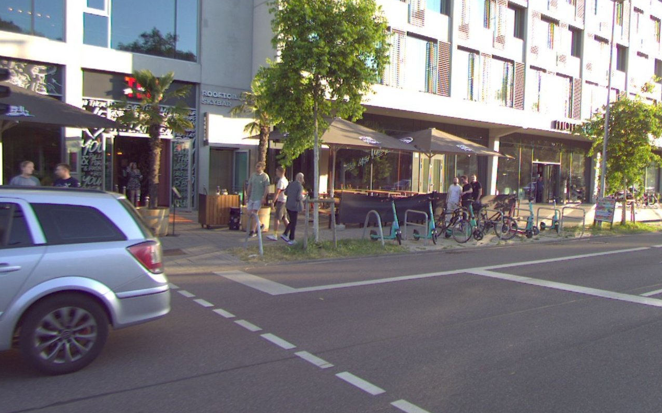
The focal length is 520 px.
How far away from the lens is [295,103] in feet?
38.3

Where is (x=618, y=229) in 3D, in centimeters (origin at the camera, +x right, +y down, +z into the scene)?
(1060, 82, 1841)

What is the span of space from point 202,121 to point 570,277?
14.1 m

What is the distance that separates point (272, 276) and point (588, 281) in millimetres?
5313

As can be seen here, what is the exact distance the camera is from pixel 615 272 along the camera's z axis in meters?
9.29

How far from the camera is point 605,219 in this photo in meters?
19.2

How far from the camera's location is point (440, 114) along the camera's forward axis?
2405 centimetres

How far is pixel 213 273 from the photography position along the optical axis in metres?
9.19

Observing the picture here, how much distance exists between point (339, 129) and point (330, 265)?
7.60 meters

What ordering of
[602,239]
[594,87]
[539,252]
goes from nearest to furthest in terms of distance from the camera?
[539,252], [602,239], [594,87]

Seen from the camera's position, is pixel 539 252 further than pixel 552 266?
Yes

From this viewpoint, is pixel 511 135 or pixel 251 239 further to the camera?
pixel 511 135

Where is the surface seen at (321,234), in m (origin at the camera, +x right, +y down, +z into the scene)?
(-0.25, 0.75, 14.29)

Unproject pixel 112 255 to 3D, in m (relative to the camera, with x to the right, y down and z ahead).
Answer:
(-1.85, 0.40, 4.57)

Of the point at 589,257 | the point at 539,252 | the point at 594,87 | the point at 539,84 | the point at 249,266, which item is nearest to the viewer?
the point at 249,266

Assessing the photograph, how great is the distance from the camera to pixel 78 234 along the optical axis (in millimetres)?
4521

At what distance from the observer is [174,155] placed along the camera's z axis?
70.8ft

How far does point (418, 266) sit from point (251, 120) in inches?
277

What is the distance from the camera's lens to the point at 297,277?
8864 mm

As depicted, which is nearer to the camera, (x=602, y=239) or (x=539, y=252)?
(x=539, y=252)

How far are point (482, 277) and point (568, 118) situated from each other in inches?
911

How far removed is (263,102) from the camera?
40.5ft

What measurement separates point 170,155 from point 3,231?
58.8ft
